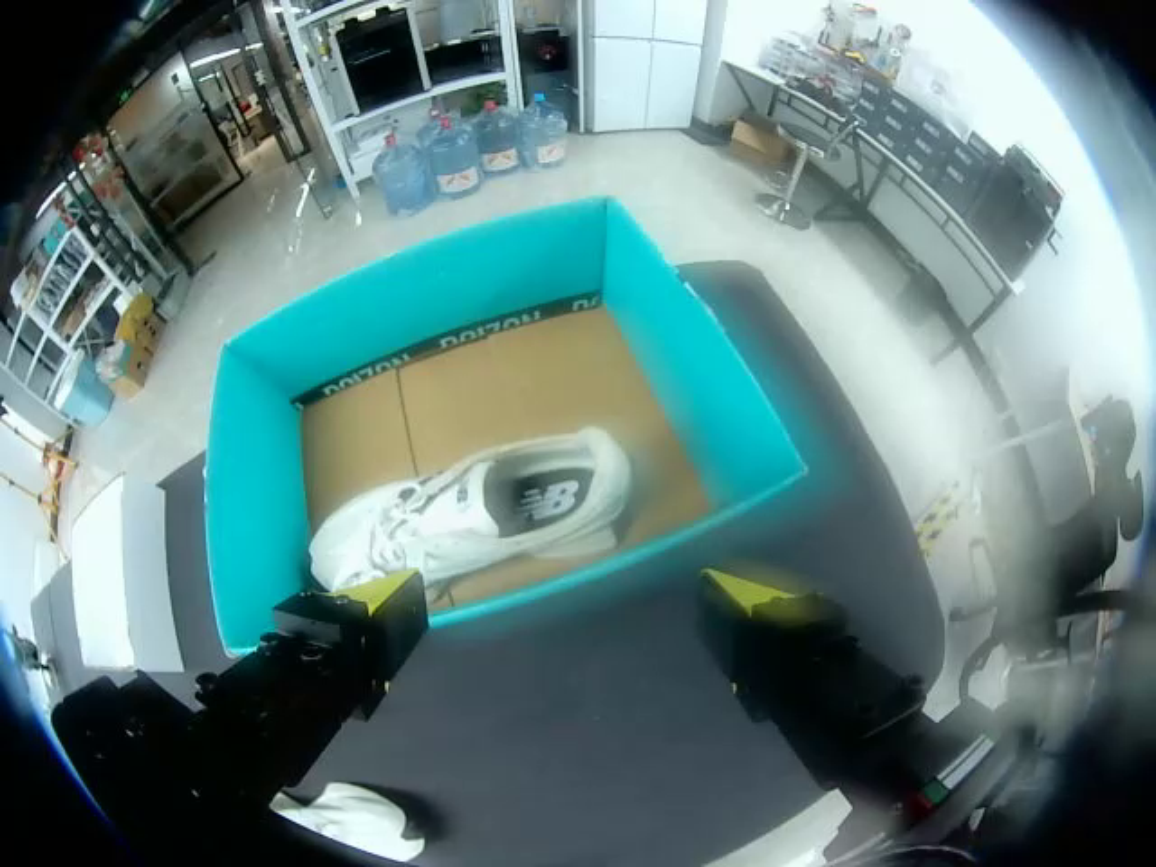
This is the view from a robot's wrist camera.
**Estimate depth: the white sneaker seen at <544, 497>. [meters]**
Around 0.295 m.

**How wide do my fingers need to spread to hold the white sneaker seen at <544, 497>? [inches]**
Looks like 2.9 in.

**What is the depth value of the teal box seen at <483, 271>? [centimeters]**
33.1 cm from the camera.

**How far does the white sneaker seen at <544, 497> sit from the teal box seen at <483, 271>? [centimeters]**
Just about 21.6 cm.

